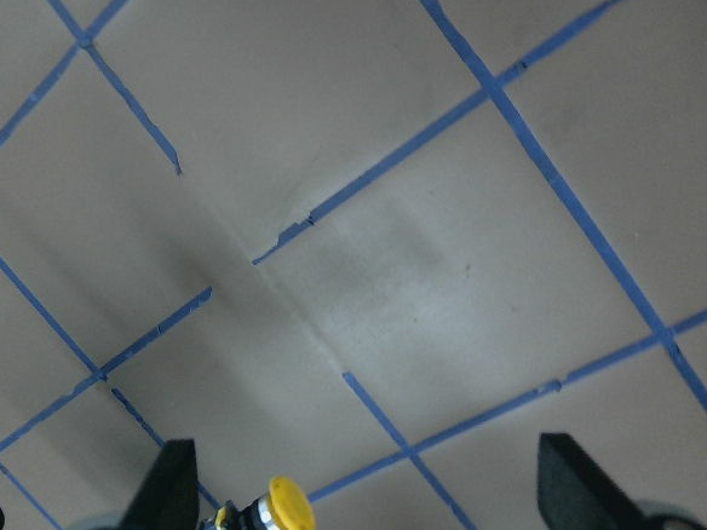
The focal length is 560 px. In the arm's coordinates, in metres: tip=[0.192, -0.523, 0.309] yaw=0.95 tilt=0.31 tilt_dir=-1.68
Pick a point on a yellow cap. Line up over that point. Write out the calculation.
Yellow cap: at (291, 507)
Going straight down, the gripper lands at: (443, 217)
Offset right in the picture: about -0.091 m
Offset up in the picture: about -0.187 m
Picture right, in the arm's axes = (cos(yaw), sin(yaw)) = (cos(0.95), sin(0.95)) = (0.582, 0.813)
Picture up, in the arm's axes = (-sin(yaw), cos(yaw)) = (-0.813, 0.582)
Move = offset right * picture right + offset up * picture up = -0.091 * (0.582, 0.813) + (-0.187) * (-0.813, 0.582) = (0.099, -0.183) m
New position = tip + move = (0.192, -0.523) + (0.099, -0.183) = (0.291, -0.706) m
Length of the move = sqrt(0.099^2 + (-0.183)^2) = 0.208 m
Lined up before moving (within 0.02 m)? 0.208 >= 0.02, so no
